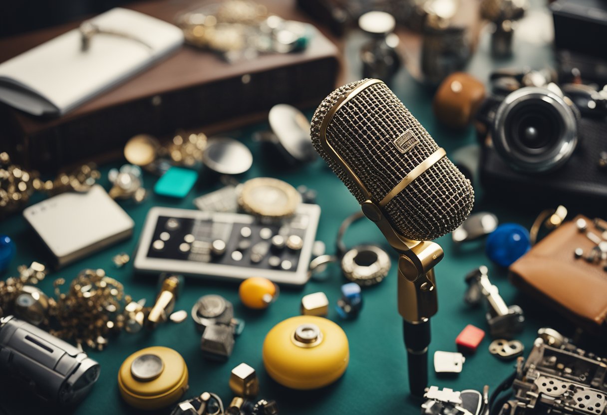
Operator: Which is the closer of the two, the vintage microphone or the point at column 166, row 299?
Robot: The vintage microphone.
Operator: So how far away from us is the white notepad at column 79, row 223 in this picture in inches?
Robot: 38.3 inches.
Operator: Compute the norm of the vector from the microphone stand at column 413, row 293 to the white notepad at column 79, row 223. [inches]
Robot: 13.1 inches.
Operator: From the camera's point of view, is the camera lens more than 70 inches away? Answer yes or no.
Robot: No.
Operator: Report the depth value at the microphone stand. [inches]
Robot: 31.1 inches.
